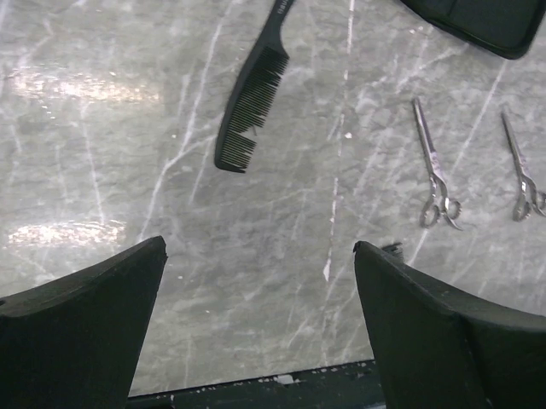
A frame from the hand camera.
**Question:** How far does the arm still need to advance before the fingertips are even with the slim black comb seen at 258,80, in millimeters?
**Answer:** 189 millimeters

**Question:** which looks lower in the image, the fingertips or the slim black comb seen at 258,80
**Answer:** the fingertips

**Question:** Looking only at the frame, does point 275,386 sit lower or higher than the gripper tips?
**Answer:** lower

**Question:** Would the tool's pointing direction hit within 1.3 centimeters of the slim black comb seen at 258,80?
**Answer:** no

